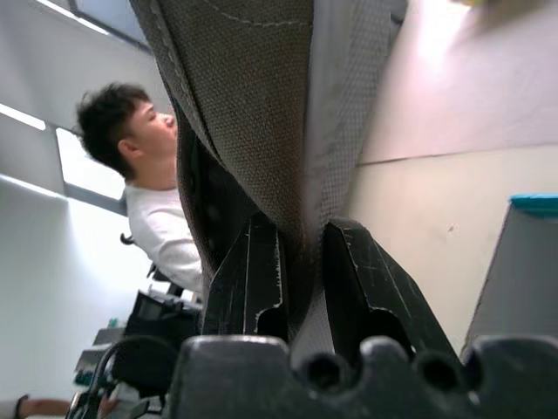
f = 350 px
Pixel column 498, row 100 lies at roughly 0.287 m from the camera.
The person at column 149, row 191 lies at roughly 0.899 m from the camera.
Pixel column 144, row 182 lies at roughly 0.895 m from the camera.
Pixel column 379, row 264 lies at roughly 0.069 m from the camera.
Pixel column 507, row 56 lies at roughly 0.295 m from the camera.
Pixel column 268, row 17 lies at roughly 0.062 m from the camera.
Comparing pixel column 490, row 37 and pixel column 294, row 236, the smaller distance from the camera belongs to pixel column 294, row 236.
